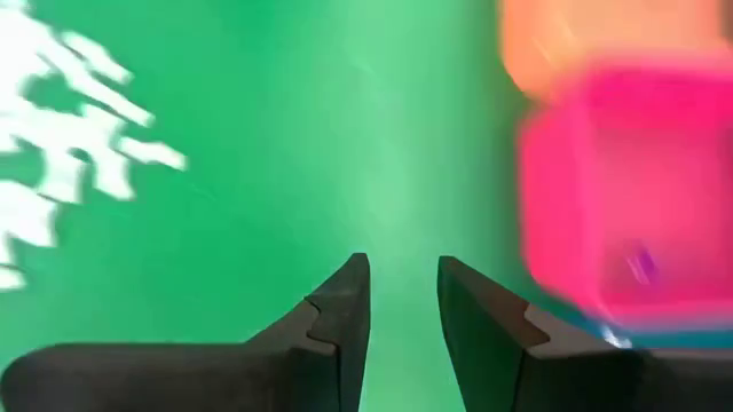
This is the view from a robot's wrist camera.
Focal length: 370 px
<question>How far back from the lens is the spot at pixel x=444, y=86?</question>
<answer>approximately 245 mm</answer>
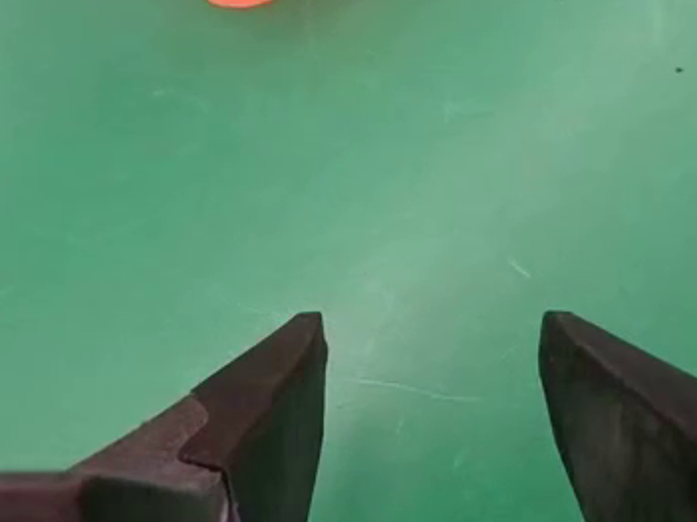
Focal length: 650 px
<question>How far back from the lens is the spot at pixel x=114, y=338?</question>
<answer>approximately 174 mm</answer>
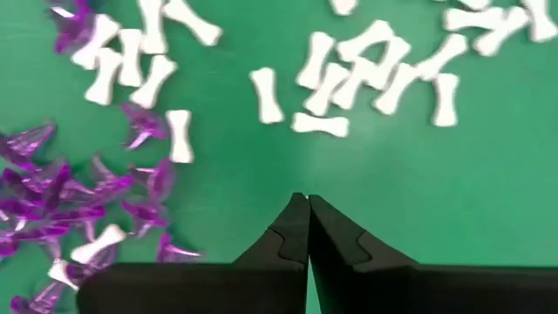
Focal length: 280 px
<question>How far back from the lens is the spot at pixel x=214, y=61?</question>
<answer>approximately 131 mm</answer>
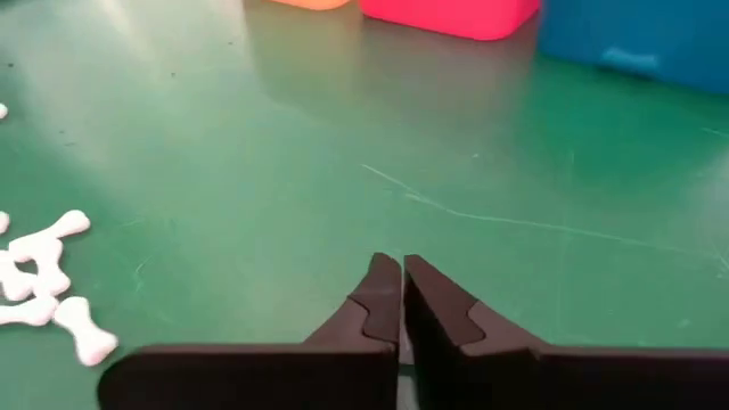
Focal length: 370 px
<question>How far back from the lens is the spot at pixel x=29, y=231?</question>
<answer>approximately 103 mm</answer>
